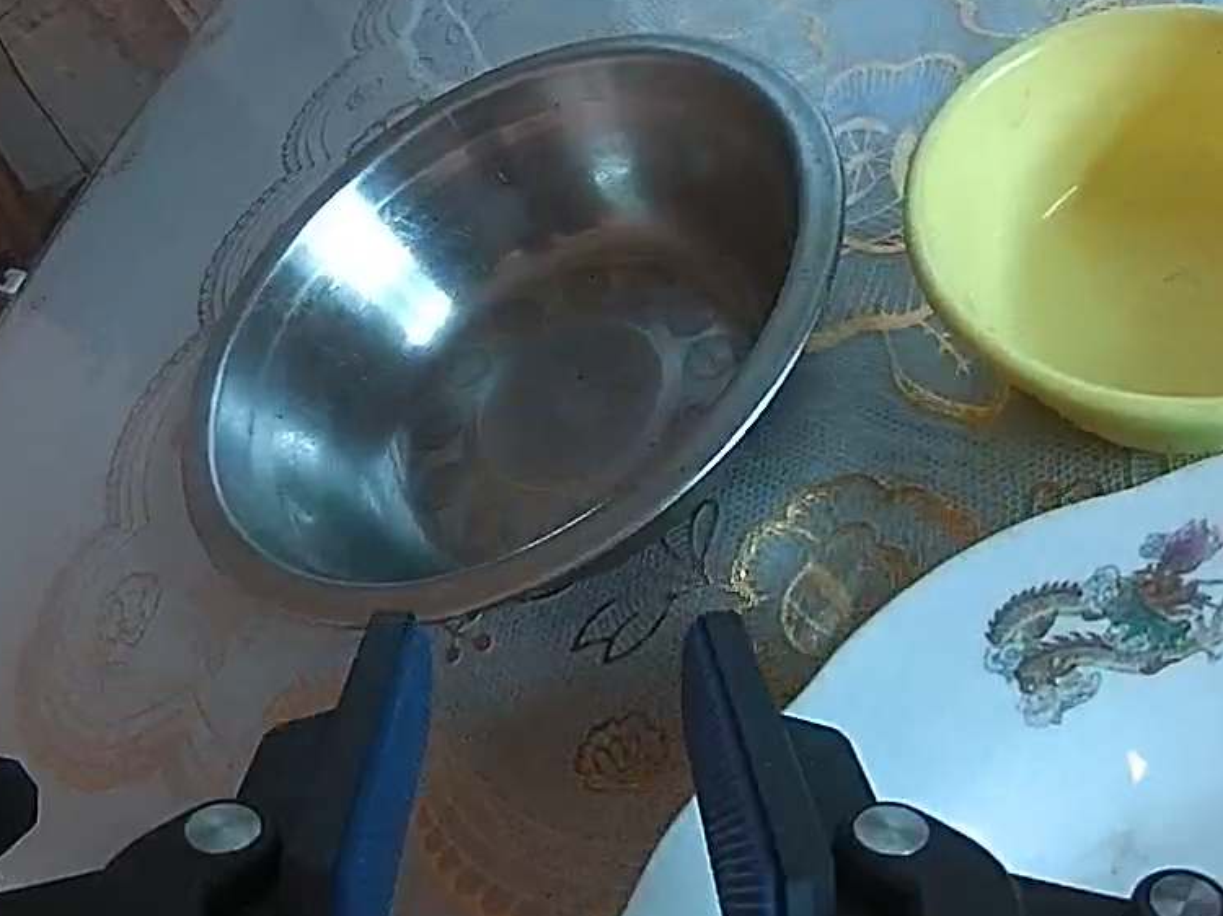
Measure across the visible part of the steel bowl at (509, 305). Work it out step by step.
Real size ≈ 16.8 cm
Opposite edges: (225, 569), (796, 93)
Apparent size = √((796 - 225)² + (569 - 93)²) = 743 px
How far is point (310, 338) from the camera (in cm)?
28.0
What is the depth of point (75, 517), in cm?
36.0
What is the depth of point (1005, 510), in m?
0.192
